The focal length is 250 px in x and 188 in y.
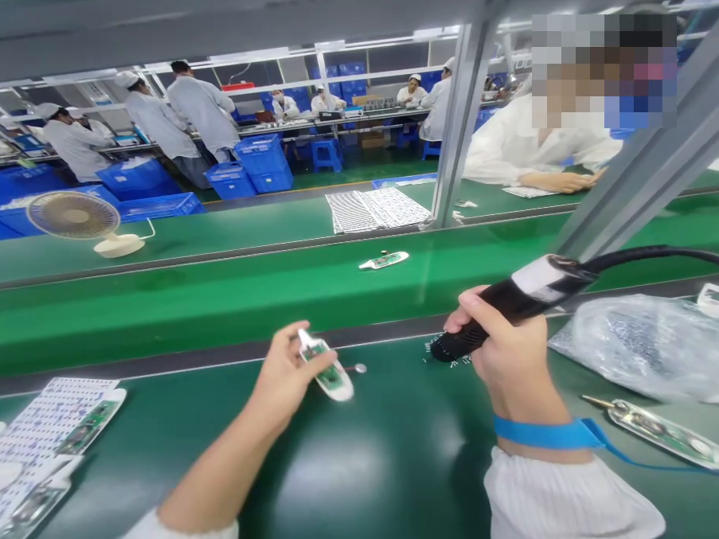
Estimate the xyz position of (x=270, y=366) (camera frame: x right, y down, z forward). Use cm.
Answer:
(-10.0, 14.3, 27.9)

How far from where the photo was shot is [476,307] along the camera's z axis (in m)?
0.216

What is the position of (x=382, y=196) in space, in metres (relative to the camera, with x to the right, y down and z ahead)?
(0.080, -0.341, 0.847)

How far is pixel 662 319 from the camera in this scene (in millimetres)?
342

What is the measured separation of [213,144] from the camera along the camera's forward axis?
300.3cm

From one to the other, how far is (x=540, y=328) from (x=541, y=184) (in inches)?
32.72

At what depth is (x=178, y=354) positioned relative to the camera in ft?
1.283

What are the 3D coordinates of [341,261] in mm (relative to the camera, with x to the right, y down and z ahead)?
(-41, -24, 561)

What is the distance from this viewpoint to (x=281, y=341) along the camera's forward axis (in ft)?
1.036

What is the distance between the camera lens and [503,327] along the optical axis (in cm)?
20.7

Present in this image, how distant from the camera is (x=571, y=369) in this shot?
0.343 metres

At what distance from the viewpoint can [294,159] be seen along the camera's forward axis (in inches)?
154.61

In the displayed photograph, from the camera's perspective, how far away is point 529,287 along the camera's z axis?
0.189 m
